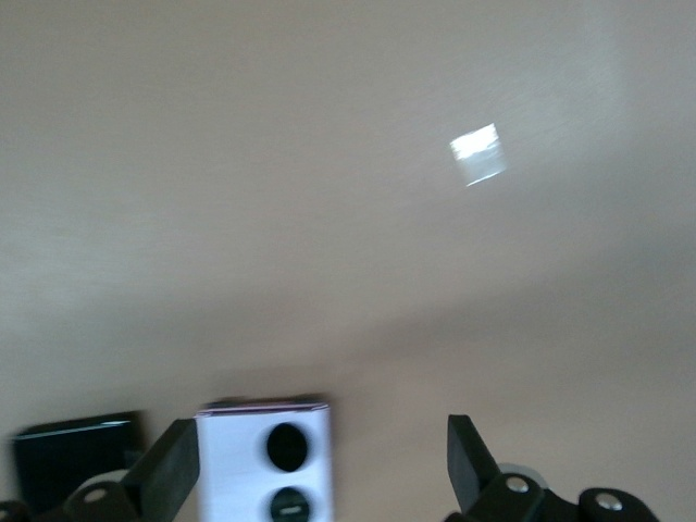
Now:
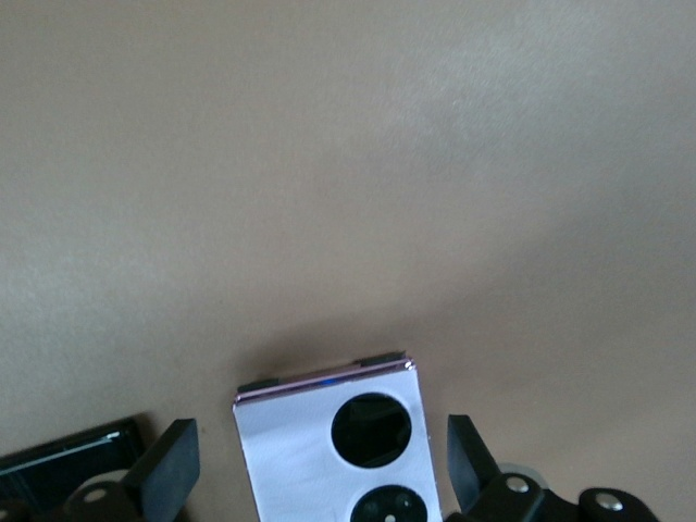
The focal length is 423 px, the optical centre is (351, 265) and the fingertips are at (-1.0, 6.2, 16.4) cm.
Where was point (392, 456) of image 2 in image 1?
[299, 467]
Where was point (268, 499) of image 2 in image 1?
[214, 483]
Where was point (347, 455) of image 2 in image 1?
[270, 461]
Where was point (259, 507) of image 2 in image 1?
[207, 486]
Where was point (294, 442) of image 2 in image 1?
[237, 447]
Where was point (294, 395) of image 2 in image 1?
[242, 416]
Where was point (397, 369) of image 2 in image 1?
[312, 409]
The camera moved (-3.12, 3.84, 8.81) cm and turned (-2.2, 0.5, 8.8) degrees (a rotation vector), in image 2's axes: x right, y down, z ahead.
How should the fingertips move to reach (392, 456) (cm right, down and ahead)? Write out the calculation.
In image 1: (299, 467)
Lens distortion: small
With the camera's turn undone = (299, 467) rotated by (2.2, -0.5, -8.8) degrees = (326, 453)
Disparity in x = 326 - 392 = -66 px
Pixels from centre = 326 - 351 = -25 px
Depth = (focal length * move right - pixels from centre * move ahead) / disparity = (423 * (-3.12) - (-25) * 8.81) / (-66) = (-1319.76 - (-220.25)) / (-66) = -1099.51 / (-66) = 16.7 cm
Right of the camera = (x - centre x) * depth / focal length = (392 - 351) * 16.7 / 423 = 1.6 cm
Down from the camera = (y - centre y) * depth / focal length = (456 - 265) * 16.7 / 423 = 7.5 cm
From the fingertips = (right, down, depth) - fingertips = (1.6, 7.5, 16.7) - (-1.0, 6.2, 16.4) = (2.6, 1.3, 0.3) cm
Between the fingers? maybe
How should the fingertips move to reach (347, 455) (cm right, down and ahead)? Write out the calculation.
In image 1: (270, 461)
Lens distortion: small
With the camera's turn undone = (270, 461) rotated by (2.2, -0.5, -8.8) degrees = (297, 452)
Disparity in x = 297 - 347 = -50 px
Pixels from centre = 297 - 351 = -54 px
Depth = (focal length * move right - pixels from centre * move ahead) / disparity = (423 * (-3.12) - (-54) * 8.81) / (-50) = (-1319.76 - (-475.74)) / (-50) = -844.02 / (-50) = 16.9 cm
Right of the camera = (x - centre x) * depth / focal length = (347 - 351) * 16.9 / 423 = -0.2 cm
Down from the camera = (y - centre y) * depth / focal length = (455 - 265) * 16.9 / 423 = 7.6 cm
From the fingertips = (right, down, depth) - fingertips = (-0.2, 7.6, 16.9) - (-1.0, 6.2, 16.4) = (0.8, 1.4, 0.5) cm
Between the fingers? maybe
